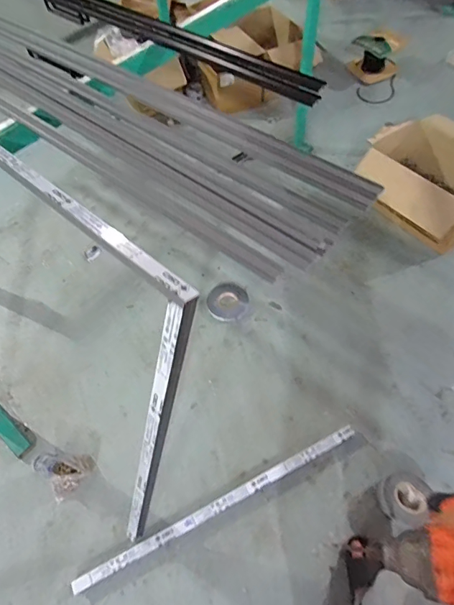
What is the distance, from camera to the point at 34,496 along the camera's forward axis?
133.9 centimetres

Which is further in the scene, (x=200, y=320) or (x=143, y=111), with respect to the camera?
(x=200, y=320)

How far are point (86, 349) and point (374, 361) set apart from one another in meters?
1.09

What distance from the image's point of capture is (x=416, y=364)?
4.911ft

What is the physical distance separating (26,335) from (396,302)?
1.48m

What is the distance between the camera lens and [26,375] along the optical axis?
158.5 cm

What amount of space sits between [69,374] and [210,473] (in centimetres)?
64.7

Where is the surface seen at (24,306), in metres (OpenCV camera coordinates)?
(-0.845, 0.017, 1.749)

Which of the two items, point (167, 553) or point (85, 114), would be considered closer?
point (85, 114)

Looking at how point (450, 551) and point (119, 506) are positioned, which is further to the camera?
point (119, 506)

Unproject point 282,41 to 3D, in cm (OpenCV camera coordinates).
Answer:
(32.4, -151.9, 243.4)

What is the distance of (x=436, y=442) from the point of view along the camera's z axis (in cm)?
135.2

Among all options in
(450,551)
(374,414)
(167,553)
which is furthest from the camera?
(374,414)

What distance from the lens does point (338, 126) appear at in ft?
6.86

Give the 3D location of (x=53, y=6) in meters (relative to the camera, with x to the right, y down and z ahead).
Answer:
(-0.557, -0.951, 1.342)

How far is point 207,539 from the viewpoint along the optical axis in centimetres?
124.1

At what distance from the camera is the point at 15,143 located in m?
1.00

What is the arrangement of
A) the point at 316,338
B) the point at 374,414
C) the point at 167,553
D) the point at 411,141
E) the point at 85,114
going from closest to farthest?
1. the point at 85,114
2. the point at 167,553
3. the point at 374,414
4. the point at 316,338
5. the point at 411,141

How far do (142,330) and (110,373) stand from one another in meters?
0.20

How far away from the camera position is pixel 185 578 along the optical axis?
1.20 metres

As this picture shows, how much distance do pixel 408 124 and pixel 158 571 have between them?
1.86 metres

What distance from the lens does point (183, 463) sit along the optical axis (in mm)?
1390

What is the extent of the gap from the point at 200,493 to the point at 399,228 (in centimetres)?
131.4
